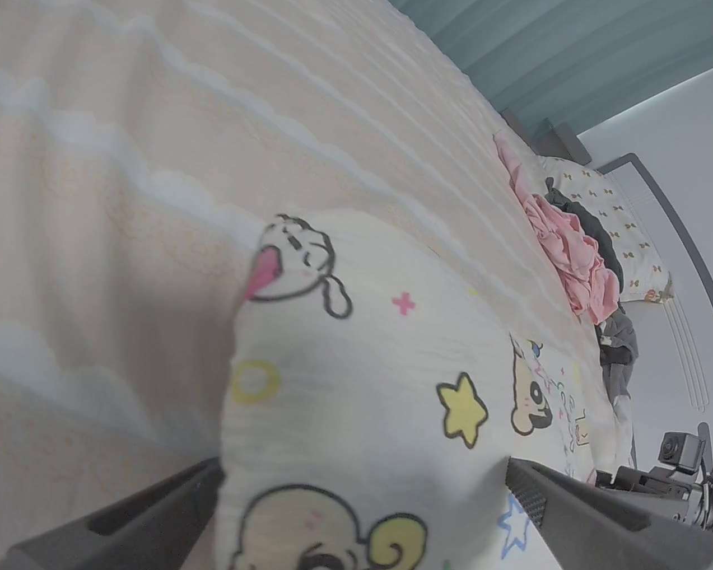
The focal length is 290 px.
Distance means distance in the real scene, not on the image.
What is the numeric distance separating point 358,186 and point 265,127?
0.060 m

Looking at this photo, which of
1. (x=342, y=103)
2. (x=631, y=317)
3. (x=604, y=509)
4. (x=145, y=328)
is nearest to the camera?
(x=604, y=509)

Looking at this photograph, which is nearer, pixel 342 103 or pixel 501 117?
pixel 342 103

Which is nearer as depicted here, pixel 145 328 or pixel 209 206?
pixel 145 328

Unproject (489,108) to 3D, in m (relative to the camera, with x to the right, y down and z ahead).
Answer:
(0.417, -0.582, 0.819)

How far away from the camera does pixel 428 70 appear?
47.8cm

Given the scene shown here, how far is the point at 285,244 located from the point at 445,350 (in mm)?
57

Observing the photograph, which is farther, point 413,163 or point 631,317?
point 631,317

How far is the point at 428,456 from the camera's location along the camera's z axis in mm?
61

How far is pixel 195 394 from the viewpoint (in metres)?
0.074

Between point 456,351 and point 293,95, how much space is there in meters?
0.177

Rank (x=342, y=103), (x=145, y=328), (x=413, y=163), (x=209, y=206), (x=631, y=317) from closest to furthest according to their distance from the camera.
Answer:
(x=145, y=328)
(x=209, y=206)
(x=342, y=103)
(x=413, y=163)
(x=631, y=317)

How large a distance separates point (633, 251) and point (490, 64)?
3.252 ft

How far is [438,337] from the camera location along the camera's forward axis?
3.41 inches

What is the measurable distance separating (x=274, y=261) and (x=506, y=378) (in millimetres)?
89

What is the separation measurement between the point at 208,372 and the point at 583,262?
1.951 feet

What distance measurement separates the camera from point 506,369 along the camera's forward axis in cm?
9.7

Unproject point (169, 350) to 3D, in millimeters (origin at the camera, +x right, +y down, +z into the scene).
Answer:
(-55, 18, 75)

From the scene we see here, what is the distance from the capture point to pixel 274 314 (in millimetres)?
70

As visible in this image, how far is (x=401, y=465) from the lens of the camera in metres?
0.057

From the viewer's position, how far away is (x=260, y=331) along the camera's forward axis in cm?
6.7

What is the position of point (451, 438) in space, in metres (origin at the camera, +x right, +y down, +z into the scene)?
(0.025, 0.040, 0.068)

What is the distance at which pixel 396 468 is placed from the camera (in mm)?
56
